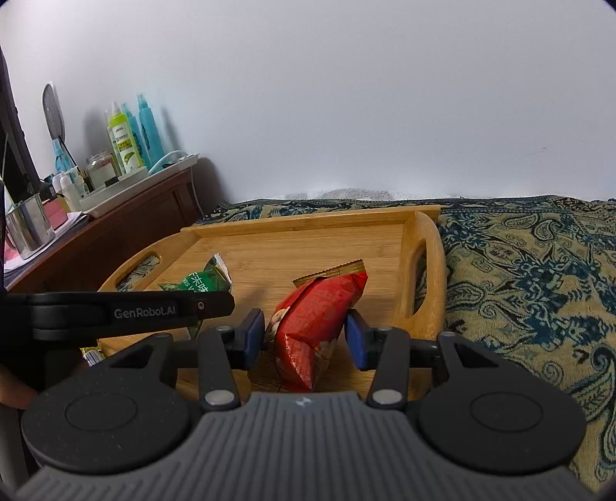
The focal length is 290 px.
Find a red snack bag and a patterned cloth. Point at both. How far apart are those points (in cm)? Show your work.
Red snack bag: at (304, 326), depth ≈ 12.1 cm
Patterned cloth: at (531, 288), depth ≈ 17.5 cm
Gap in the image plane ≈ 18.1 cm
Depth gap = 17.5 − 12.1 = 5.4 cm
Distance = √(gap in the image plane² + depth gap²) = √(18.1² + 5.4²) = 18.9 cm
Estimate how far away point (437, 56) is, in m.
0.327
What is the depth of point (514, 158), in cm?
34.8
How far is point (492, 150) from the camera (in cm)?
36.3
